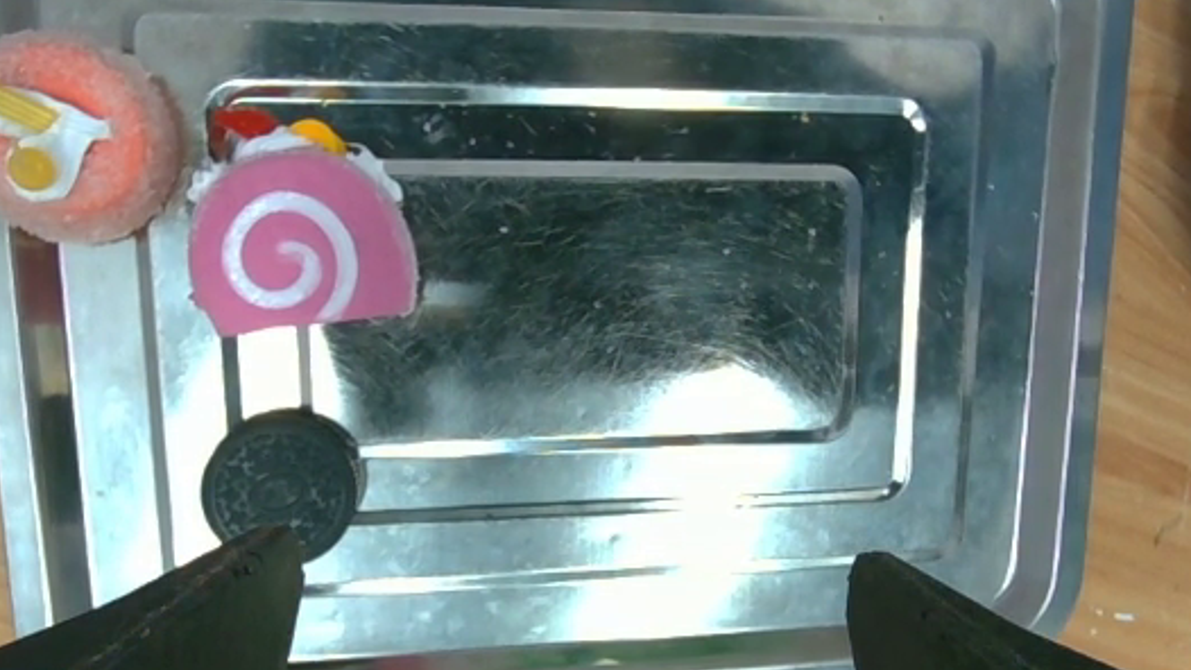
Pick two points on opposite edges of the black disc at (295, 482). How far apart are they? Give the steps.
True size ≈ 4.4 cm
Edges: (209, 462), (359, 497)
Size in the image = √((359 - 209)² + (497 - 462)²) = 154 px
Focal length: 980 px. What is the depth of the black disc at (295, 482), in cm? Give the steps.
Distance from the camera = focal length · true size / size in the image = 980 · 4.4 / 154 = 28.0 cm
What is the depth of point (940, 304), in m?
0.327
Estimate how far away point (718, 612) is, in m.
0.334
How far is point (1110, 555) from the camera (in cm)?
35.6
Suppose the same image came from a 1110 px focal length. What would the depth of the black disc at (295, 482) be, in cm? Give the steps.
Distance from the camera = focal length · true size / size in the image = 1110 · 4.4 / 154 = 31.7 cm
